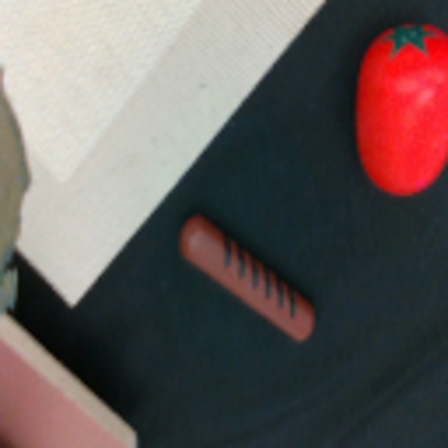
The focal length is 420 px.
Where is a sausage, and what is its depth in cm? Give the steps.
Position in the image: (250, 278)
Opposite edges: (182, 228), (313, 327)
Apparent span = sqrt((313 - 182)**2 + (327 - 228)**2) = 164 px
Actual span ~ 11.4 cm
Distance = focal length * actual span / apparent span = 420 * 11.4 / 164 = 29.2 cm
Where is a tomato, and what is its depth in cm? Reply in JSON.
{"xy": [404, 110], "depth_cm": 24.8}
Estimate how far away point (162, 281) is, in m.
0.295
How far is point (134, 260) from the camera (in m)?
0.292
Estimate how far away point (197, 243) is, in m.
0.275
